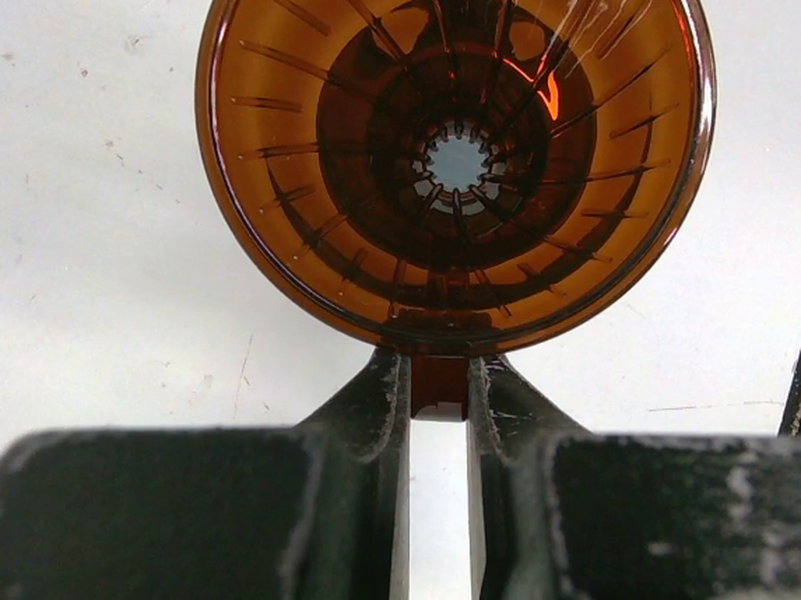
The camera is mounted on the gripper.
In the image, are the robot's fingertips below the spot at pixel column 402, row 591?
No.
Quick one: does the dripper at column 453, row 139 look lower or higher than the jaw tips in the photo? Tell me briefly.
In the photo, the dripper at column 453, row 139 appears higher than the jaw tips.
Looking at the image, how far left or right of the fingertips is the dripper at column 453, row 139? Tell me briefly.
Just about 0.3 centimetres right.
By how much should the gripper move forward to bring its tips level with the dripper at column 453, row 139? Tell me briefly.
The dripper at column 453, row 139 is 7.1 centimetres ahead.
